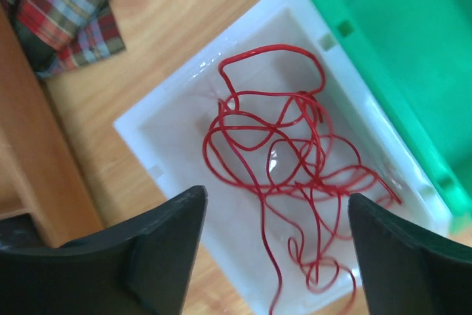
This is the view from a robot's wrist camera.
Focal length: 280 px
In the photo, the plaid cloth at x=65, y=29 is found to the left of the gripper.
In the photo, the white bin at x=163, y=125 is found to the left of the gripper.
The plaid cloth at x=65, y=29 sits 0.214 m from the camera.
Projected onto the approach axis, the distance from the fingertips to the white bin at x=163, y=125 comes to 0.037 m.
